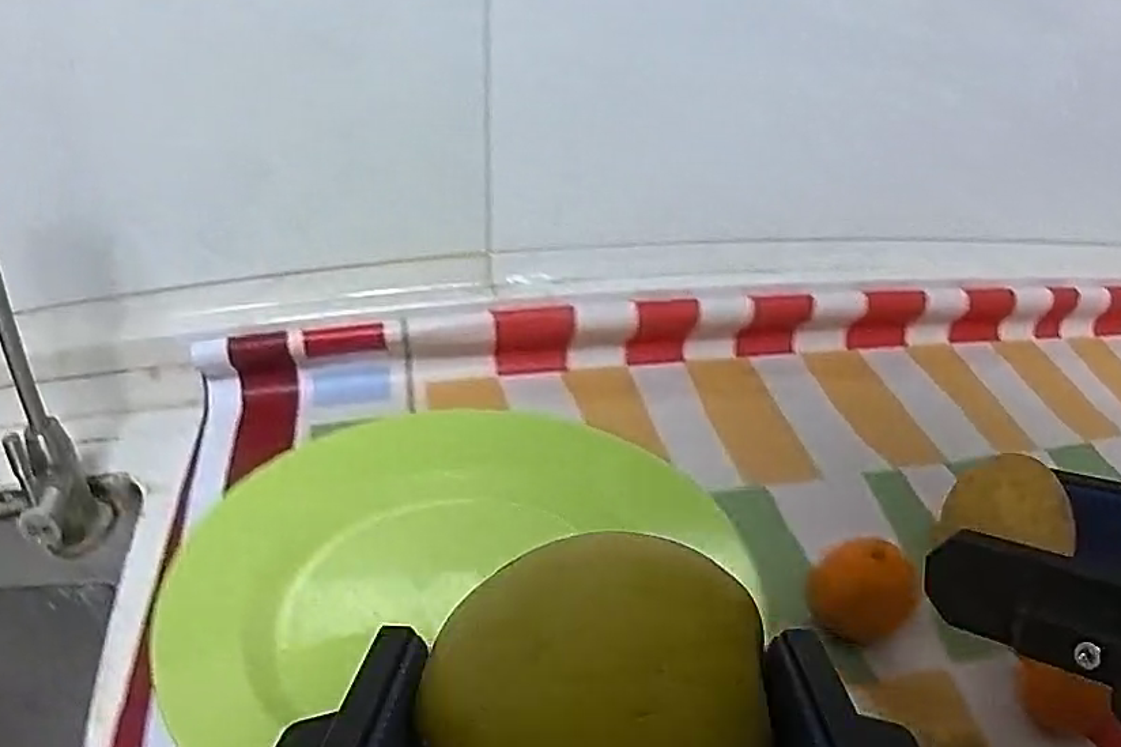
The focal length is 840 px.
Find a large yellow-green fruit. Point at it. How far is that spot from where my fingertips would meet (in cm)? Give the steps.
Where the fingertips would meet: at (594, 651), depth ≈ 13.1 cm
Large yellow-green fruit: at (597, 727), depth ≈ 9.1 cm
Ahead = object depth - fingertip depth = 9.1 - 13.1 = -4.0 cm
Right of the fingertips ≈ 0.0 cm
Down from the fingertips ≈ -0.1 cm
Total distance = √(ahead² + right² + down²) = √((-4.0)² + 0.0² + (-0.1)²) = 4.0 cm
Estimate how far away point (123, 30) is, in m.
0.31
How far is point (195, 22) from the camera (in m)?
0.32
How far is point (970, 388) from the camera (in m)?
0.45
